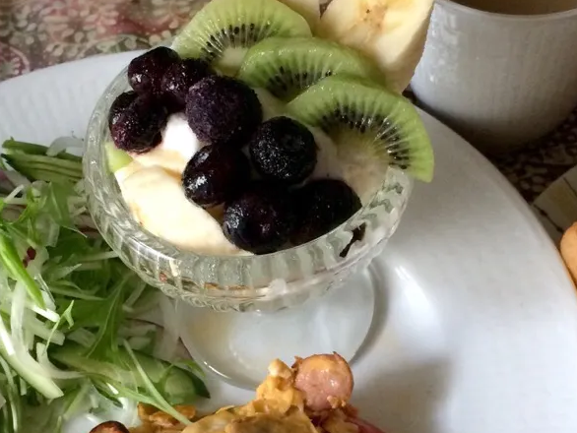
Checking: how far is the surface at (471, 421) from my camera right now (centimetres)? No need to be exact. -> 45 cm
Depth to the banana slice at (388, 11), please. Use centimetres. No need to be exact. -> 43 cm
How far away does the glass dessert cup sit from the point where this was shot (centimetres)? No need to be exact. -> 42 cm
Estimate the real-world distance between the surface at (397, 320) and the banana slice at (388, 11). Use centimetres. No need to be exact. -> 11 cm
Is the surface at (277, 432) less than 19 cm away from where the picture was taken? Reply YES or NO. -> NO
Relative to the camera, is the surface at (256, 146) nearer than the surface at (397, 320)? Reply YES or NO. -> YES
What's the as-the-crow-flies distance from the surface at (277, 432) to the glass dessert cup at (252, 284) (centimetres)? No need to be exact. -> 5 cm
